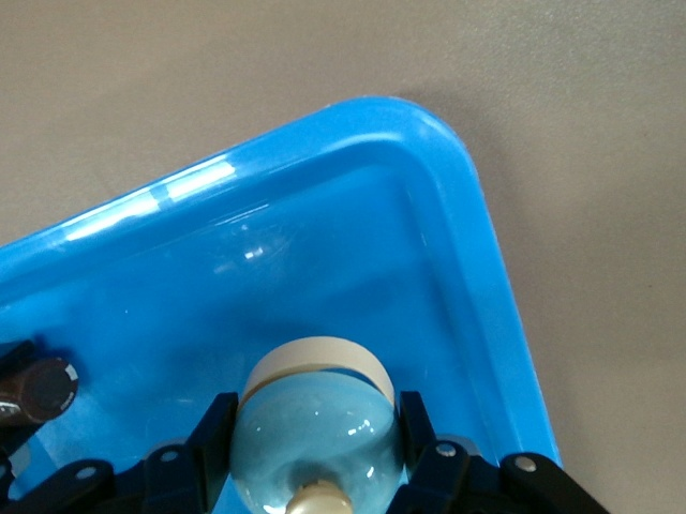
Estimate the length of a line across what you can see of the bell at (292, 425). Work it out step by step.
Actual size ≈ 5.1 cm
Edge pixels: (235, 425), (398, 425)
Size in the image = 398 - 235 = 163 px
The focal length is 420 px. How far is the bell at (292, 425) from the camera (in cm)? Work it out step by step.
Distance from the camera = focal length * actual size / size in the image = 420 * 5.1 / 163 = 13.1 cm
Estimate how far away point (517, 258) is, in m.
0.17
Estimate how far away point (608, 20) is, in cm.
14.4
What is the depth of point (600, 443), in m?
0.19
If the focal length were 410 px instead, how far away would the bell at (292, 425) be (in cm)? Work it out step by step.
Distance from the camera = focal length * actual size / size in the image = 410 * 5.1 / 163 = 12.8 cm
